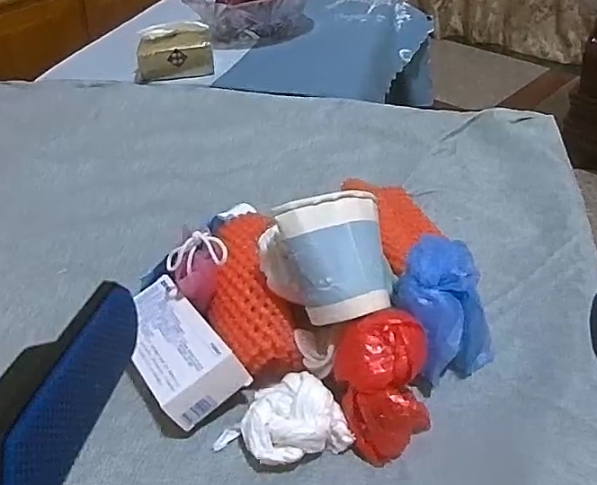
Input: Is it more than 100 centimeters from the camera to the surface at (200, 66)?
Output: no
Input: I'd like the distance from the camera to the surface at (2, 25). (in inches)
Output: 47.3
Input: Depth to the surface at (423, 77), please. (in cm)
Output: 125.4
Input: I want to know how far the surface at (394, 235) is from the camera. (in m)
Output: 0.437
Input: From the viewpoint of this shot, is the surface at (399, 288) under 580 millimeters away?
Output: yes
